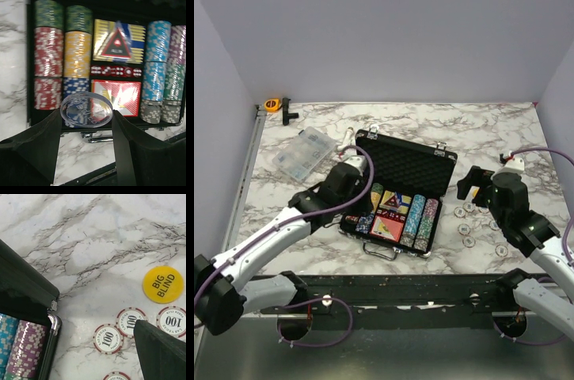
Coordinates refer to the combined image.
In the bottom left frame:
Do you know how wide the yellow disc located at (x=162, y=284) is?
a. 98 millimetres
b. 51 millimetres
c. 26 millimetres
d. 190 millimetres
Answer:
b
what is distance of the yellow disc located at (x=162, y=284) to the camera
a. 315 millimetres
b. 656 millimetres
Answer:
a
